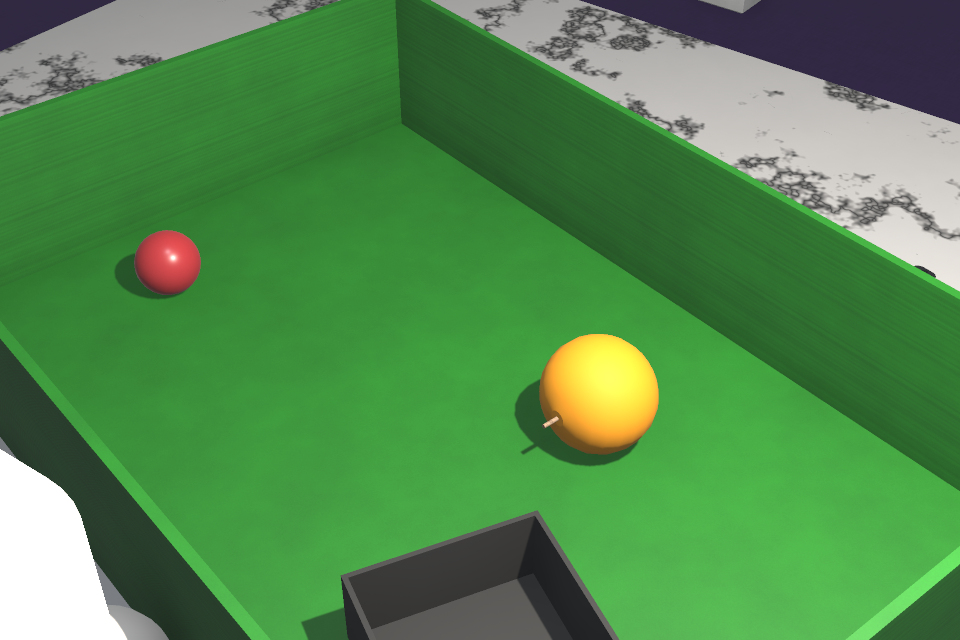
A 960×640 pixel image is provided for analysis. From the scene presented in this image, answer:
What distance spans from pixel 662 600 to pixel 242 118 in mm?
475

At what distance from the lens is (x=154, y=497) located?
72.6 centimetres

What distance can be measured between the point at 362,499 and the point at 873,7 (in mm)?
2672

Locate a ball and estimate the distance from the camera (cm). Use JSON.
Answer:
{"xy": [167, 262], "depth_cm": 84.1}

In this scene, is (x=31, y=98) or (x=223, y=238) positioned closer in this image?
(x=223, y=238)

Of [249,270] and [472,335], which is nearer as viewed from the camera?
[472,335]

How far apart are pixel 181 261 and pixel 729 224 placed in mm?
349

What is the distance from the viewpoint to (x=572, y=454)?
751mm

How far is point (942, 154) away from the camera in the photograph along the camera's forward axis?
1.00 metres

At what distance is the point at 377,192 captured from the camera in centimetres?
96.4

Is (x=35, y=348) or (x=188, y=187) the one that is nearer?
(x=35, y=348)

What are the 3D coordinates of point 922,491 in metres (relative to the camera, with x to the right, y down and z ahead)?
(0.246, 0.095, 0.726)

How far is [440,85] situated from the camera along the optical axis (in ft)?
3.19

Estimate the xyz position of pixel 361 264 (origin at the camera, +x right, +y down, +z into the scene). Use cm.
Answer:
(-8.1, -3.8, 89.4)

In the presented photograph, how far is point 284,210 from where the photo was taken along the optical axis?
0.95 metres

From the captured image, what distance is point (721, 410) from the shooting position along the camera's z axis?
0.78 metres

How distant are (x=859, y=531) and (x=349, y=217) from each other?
42.4 centimetres

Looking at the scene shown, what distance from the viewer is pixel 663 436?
76.2 cm
